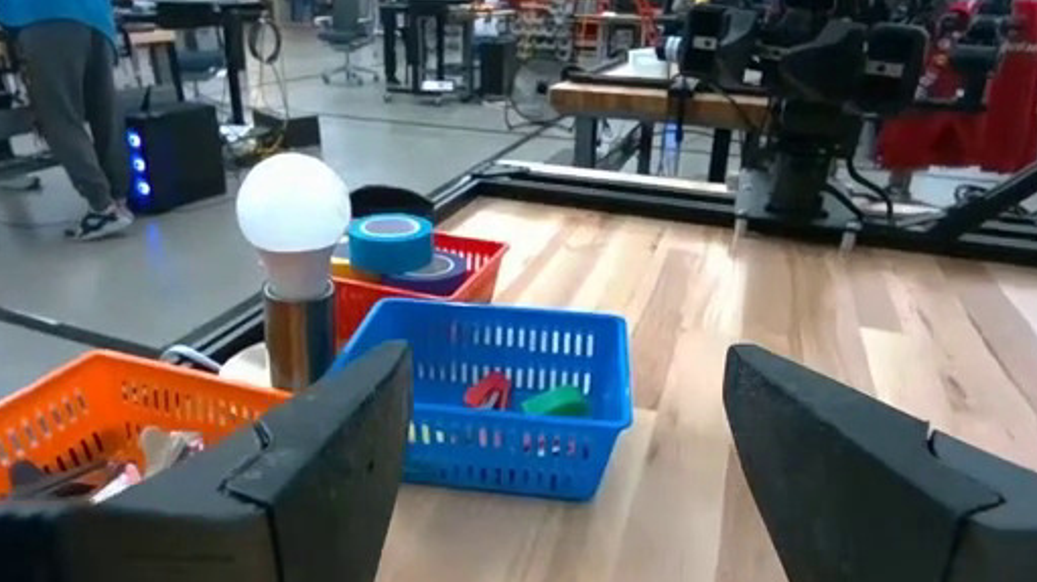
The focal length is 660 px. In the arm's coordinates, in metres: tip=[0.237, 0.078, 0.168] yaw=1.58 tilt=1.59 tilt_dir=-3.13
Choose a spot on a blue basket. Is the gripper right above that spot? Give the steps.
Blue basket: at (508, 451)
Going straight down, the gripper lands: below the image
Error right in the image ≈ -0.011 m
Error up in the image ≈ 0.173 m
Image right, in the arm's axes = (cos(yaw), sin(yaw)) = (cos(1.58), sin(1.58)) = (-0.009, 1.000)
Image up, in the arm's axes = (-sin(yaw), cos(yaw)) = (-1.000, -0.009)
Move = error right × image right + error up × image up = -0.011 × (-0.009, 1.000) + 0.173 × (-1.000, -0.009) = (-0.173, -0.013) m
New position = tip + move = (0.237, 0.078) + (-0.173, -0.013) = (0.064, 0.065) m
Length of the move = √((-0.173)² + (-0.013)²) = 0.173 m
Lined up (within 0.02 m)? 0.173 ≥ 0.02, so no
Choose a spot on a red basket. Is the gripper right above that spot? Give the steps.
Red basket: at (360, 295)
Going straight down, the gripper lands: below the image
Error right in the image ≈ -0.112 m
Error up in the image ≈ 0.309 m
Image right, in the arm's axes = (cos(yaw), sin(yaw)) = (cos(1.58), sin(1.58)) = (-0.009, 1.000)
Image up, in the arm's axes = (-sin(yaw), cos(yaw)) = (-1.000, -0.009)
Move = error right × image right + error up × image up = -0.112 × (-0.009, 1.000) + 0.309 × (-1.000, -0.009) = (-0.308, -0.115) m
New position = tip + move = (0.237, 0.078) + (-0.308, -0.115) = (-0.071, -0.037) m
Length of the move = √((-0.308)² + (-0.115)²) = 0.329 m
Lined up (within 0.02 m)? 0.329 ≥ 0.02, so no
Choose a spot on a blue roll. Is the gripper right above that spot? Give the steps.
Blue roll: at (392, 238)
Going straight down, the gripper lands: below the image
Error right in the image ≈ -0.096 m
Error up in the image ≈ 0.343 m
Image right, in the arm's axes = (cos(yaw), sin(yaw)) = (cos(1.58), sin(1.58)) = (-0.009, 1.000)
Image up, in the arm's axes = (-sin(yaw), cos(yaw)) = (-1.000, -0.009)
Move = error right × image right + error up × image up = -0.096 × (-0.009, 1.000) + 0.343 × (-1.000, -0.009) = (-0.342, -0.099) m
New position = tip + move = (0.237, 0.078) + (-0.342, -0.099) = (-0.105, -0.021) m
Length of the move = √((-0.342)² + (-0.099)²) = 0.356 m
Lined up (within 0.02 m)? 0.356 ≥ 0.02, so no
